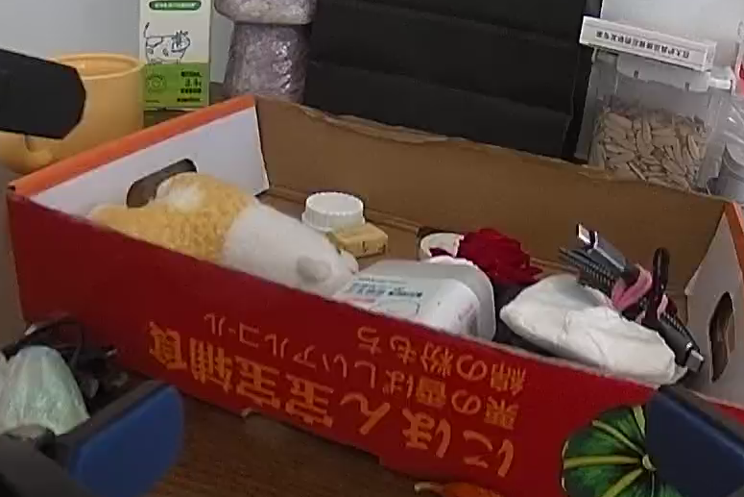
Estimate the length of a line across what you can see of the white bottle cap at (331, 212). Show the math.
Actual size: about 3.8 cm
Edge pixels: (303, 212), (363, 212)
Size in the image = 363 - 303 = 60 px
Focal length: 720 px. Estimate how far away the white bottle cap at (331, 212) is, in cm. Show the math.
Distance = focal length * actual size / size in the image = 720 * 3.8 / 60 = 45.6 cm
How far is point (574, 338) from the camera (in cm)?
26.4
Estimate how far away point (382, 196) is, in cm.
47.8
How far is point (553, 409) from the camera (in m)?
0.227
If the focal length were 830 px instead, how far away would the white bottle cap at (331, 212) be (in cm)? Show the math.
Distance = focal length * actual size / size in the image = 830 * 3.8 / 60 = 52.6 cm
